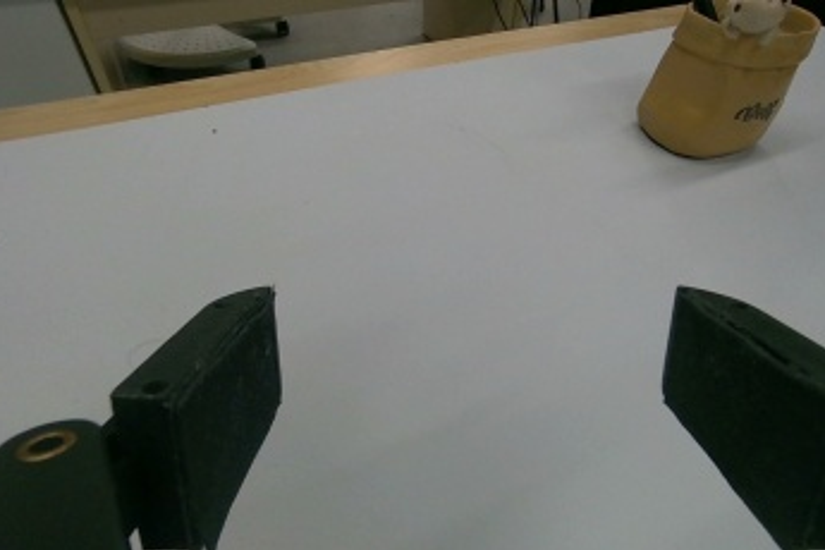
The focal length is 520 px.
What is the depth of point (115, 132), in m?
0.336
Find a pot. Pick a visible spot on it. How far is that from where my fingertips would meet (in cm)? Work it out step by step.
Where the fingertips would meet: pixel (463, 321), depth ~ 11.4 cm
Pot: pixel (728, 82), depth ~ 29.9 cm
Forward = object depth - fingertip depth = 29.9 - 11.4 = 18.5 cm
Right of the fingertips ~ 17.0 cm
Down from the fingertips ~ -12.6 cm
Straight-line distance = sqrt(forward**2 + right**2 + down**2) = sqrt(18.5**2 + 17.0**2 + (-12.6)**2) = 28.1 cm
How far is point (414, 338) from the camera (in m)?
0.225
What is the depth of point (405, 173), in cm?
31.3
